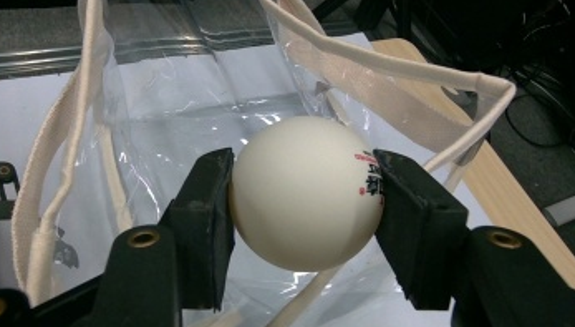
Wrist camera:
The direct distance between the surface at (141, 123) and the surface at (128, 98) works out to 1.2 in.
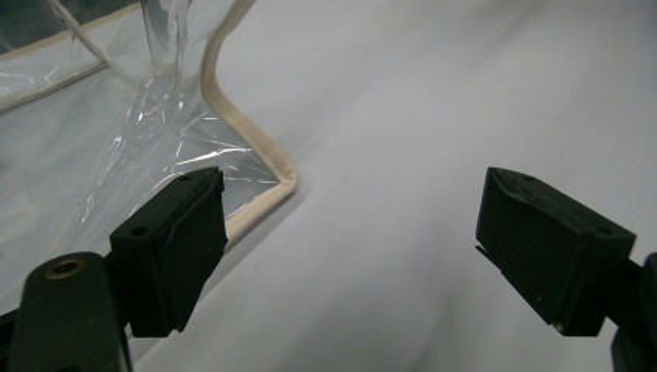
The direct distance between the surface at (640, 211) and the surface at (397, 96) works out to 5.6 in.
